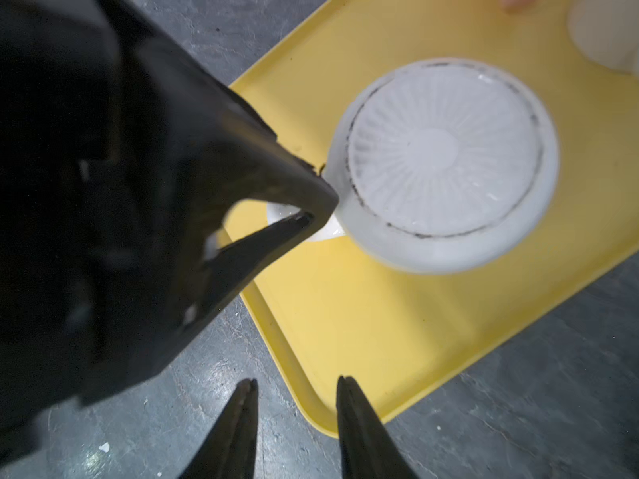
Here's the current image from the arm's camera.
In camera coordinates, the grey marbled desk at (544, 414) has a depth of 16.7 centimetres.
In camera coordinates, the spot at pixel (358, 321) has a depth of 19.1 centimetres.
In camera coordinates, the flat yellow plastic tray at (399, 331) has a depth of 18.5 centimetres.
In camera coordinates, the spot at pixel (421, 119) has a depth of 11.9 centimetres.
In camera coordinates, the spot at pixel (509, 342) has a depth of 17.7 centimetres.
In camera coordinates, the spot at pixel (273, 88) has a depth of 24.0 centimetres.
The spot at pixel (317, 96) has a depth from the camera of 23.1 centimetres.
